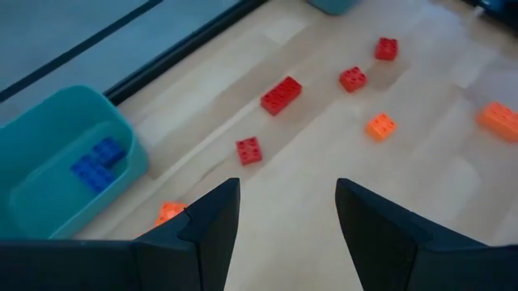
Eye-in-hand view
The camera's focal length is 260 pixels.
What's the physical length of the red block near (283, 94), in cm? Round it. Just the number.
7
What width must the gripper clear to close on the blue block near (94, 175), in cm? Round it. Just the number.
3
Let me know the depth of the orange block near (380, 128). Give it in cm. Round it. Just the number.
39
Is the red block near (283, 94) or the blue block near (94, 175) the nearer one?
blue block
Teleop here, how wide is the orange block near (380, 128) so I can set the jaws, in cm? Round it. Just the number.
4
